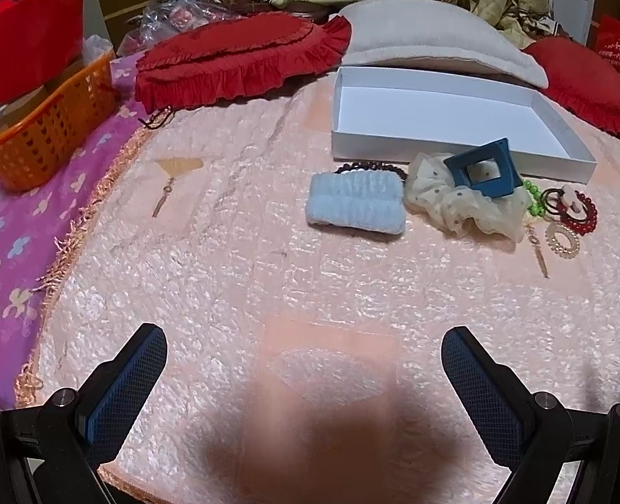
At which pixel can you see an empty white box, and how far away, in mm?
(453, 117), 396 mm

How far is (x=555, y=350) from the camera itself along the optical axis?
0.648ft

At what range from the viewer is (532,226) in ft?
0.897

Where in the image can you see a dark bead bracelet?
(370,166)

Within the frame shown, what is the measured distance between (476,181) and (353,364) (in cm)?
20.3

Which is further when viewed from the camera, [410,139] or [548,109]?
[548,109]

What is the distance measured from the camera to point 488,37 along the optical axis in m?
0.424

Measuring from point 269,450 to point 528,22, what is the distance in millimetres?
1322

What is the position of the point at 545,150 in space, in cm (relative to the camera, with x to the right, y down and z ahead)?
(31.8, -13.3, 34.9)

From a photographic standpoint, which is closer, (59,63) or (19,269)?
(19,269)

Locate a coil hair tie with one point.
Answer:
(562, 240)

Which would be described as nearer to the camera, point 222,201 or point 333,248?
point 333,248

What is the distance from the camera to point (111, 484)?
158 millimetres

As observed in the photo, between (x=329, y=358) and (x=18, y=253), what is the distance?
1.319 ft

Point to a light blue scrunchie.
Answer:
[357, 208]

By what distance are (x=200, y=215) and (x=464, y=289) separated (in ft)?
0.812

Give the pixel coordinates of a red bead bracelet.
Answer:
(577,214)

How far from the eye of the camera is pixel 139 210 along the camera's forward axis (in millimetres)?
322

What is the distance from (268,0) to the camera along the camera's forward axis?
2.485 ft

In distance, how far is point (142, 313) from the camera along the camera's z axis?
0.798ft

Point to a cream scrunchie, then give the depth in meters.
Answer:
[464, 205], 0.247 meters

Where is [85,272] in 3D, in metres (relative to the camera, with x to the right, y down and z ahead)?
(-0.220, 0.022, 0.272)

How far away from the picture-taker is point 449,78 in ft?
1.407
